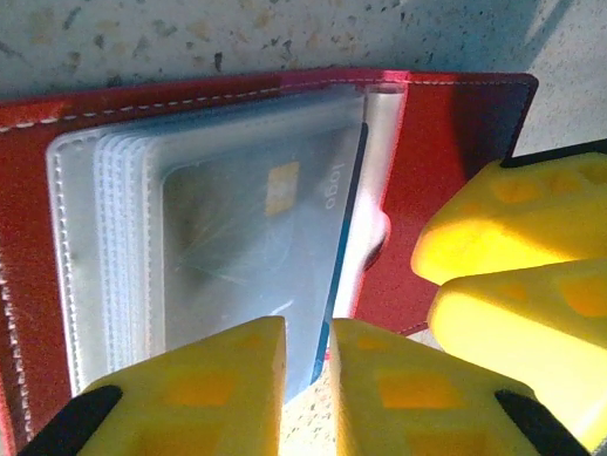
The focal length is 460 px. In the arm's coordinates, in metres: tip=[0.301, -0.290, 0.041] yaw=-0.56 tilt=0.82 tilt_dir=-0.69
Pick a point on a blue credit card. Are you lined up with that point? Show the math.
Blue credit card: at (243, 233)
Spot straight below the gripper: (251, 296)
Gap right in the picture ≈ 0.000 m
Gap up in the picture ≈ 0.019 m
Picture right, in the arm's axes = (cos(yaw), sin(yaw)) = (cos(-0.56), sin(-0.56)) = (0.847, -0.531)
Picture up, in the arm's axes = (-sin(yaw), cos(yaw)) = (0.531, 0.847)
Move = gap right × picture right + gap up × picture up = 0.000 × (0.847, -0.531) + 0.019 × (0.531, 0.847) = (0.010, 0.016) m
New position = tip + move = (0.301, -0.290) + (0.010, 0.016) = (0.311, -0.274) m
Distance to move = √(0.010² + 0.016²) = 0.019 m
Lined up (within 0.02 m)? 0.019 < 0.02, so yes
